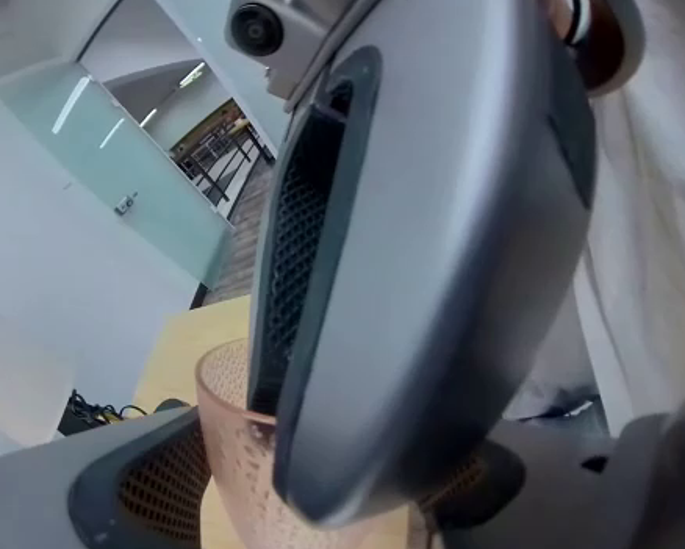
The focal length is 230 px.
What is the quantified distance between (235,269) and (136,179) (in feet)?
3.764

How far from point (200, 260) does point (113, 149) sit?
47.24 inches

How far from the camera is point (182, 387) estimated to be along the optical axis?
1.185ft

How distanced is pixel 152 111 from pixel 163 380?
422.0cm

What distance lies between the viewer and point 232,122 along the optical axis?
2.953 m

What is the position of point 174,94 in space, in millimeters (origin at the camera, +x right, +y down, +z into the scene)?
(-2323, -2742, 2488)

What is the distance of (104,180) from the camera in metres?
1.118

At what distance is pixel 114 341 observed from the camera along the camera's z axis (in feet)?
3.269

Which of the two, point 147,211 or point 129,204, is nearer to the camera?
point 129,204

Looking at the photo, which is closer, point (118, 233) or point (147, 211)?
point (118, 233)

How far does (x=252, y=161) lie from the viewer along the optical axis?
368.2cm

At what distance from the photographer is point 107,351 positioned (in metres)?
0.931

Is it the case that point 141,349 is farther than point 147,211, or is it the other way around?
point 147,211

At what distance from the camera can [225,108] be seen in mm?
2906

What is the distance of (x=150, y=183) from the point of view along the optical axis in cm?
151.2

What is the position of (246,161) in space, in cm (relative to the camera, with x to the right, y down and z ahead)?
(-161.4, -200.9, 372.0)

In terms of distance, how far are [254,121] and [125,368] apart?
2.000m

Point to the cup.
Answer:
[249,496]
